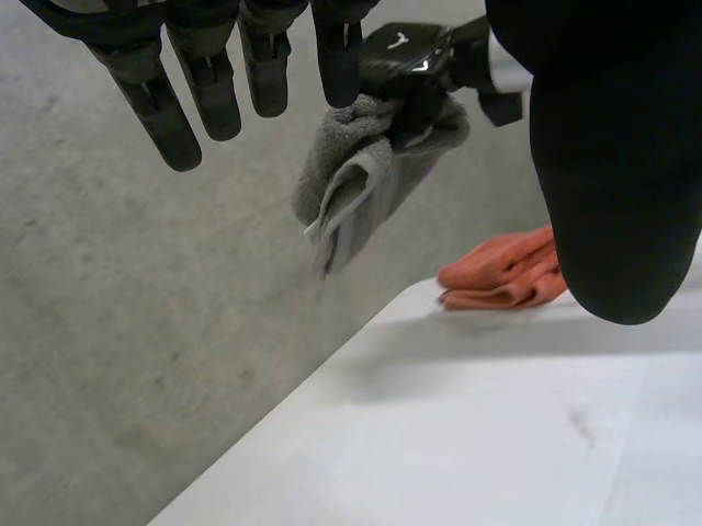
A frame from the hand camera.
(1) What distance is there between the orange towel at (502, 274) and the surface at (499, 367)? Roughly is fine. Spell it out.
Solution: fifteen centimetres
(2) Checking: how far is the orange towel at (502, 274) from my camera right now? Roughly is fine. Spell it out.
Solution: fifty-eight centimetres
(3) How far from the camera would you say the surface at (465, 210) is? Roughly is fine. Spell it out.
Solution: one hundred nineteen centimetres
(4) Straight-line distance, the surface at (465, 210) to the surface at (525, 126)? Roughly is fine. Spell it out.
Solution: fifty-six centimetres
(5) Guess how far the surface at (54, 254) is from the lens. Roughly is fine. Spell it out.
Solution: fifty-eight centimetres
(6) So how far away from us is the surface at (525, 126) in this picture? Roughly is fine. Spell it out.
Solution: one hundred fifty-two centimetres
